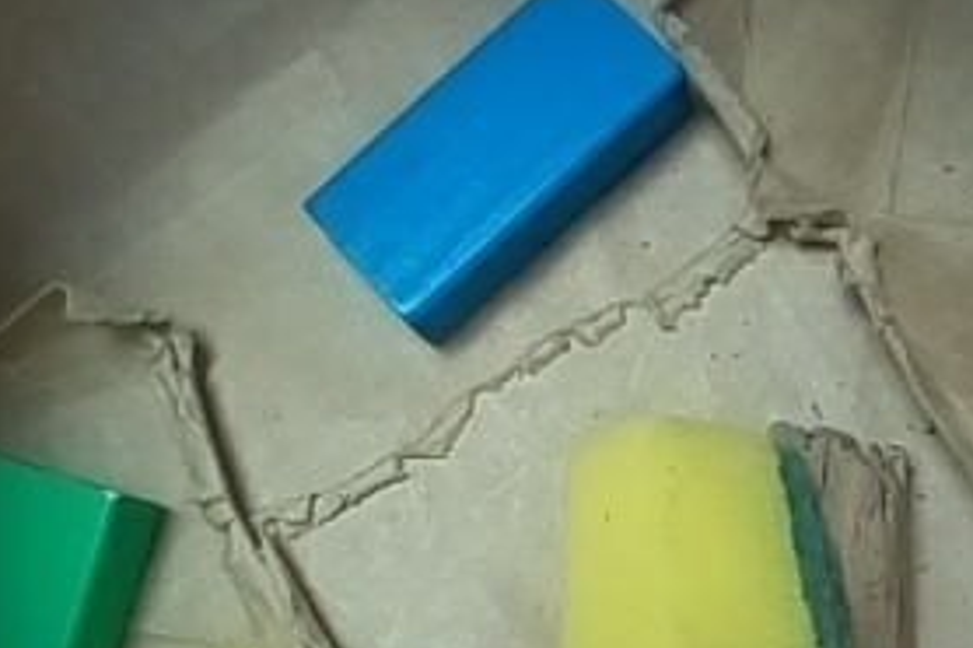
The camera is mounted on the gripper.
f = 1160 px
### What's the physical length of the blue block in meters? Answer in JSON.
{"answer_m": 0.06}

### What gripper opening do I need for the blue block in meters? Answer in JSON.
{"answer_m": 0.03}

